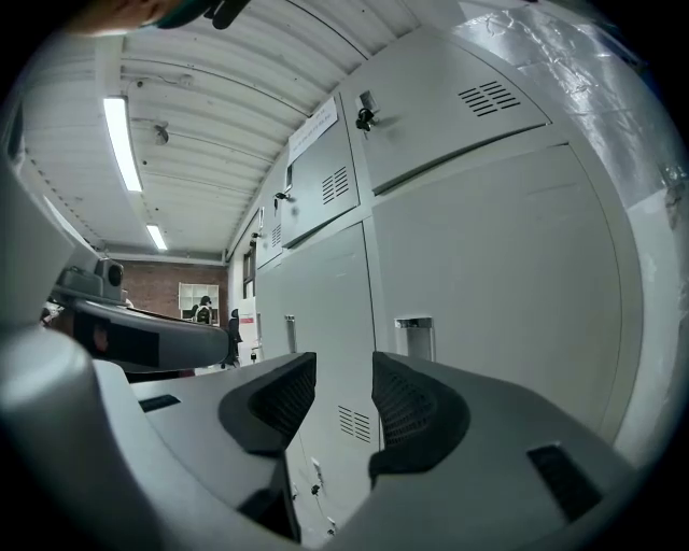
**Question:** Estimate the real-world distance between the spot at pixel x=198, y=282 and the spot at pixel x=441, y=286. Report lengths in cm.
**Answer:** Roughly 466.2 cm

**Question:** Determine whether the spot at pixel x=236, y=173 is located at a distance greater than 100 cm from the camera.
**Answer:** Yes

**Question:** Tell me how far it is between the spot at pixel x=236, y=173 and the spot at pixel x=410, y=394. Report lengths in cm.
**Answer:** Roughly 250.4 cm

